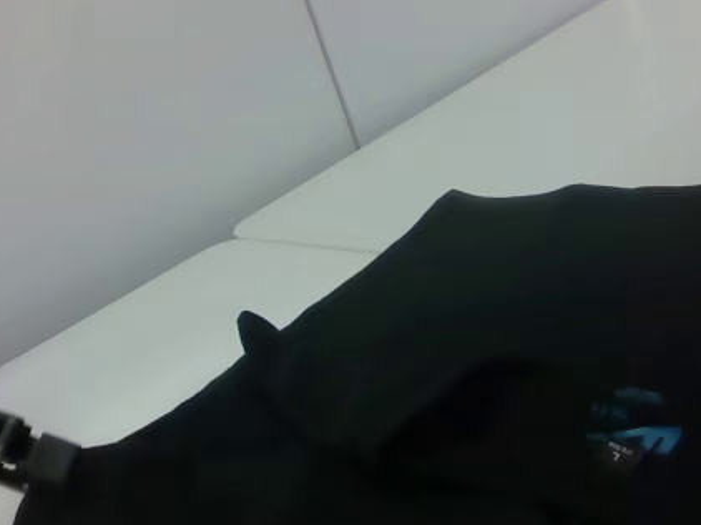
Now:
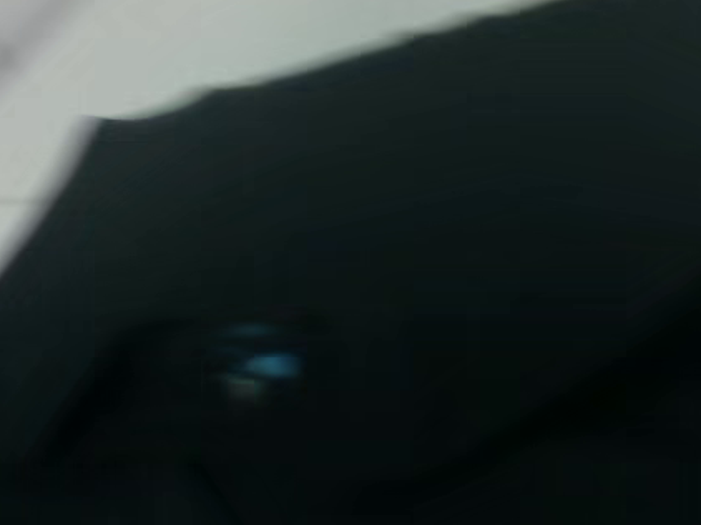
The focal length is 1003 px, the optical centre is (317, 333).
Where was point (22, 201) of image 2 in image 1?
[373, 257]
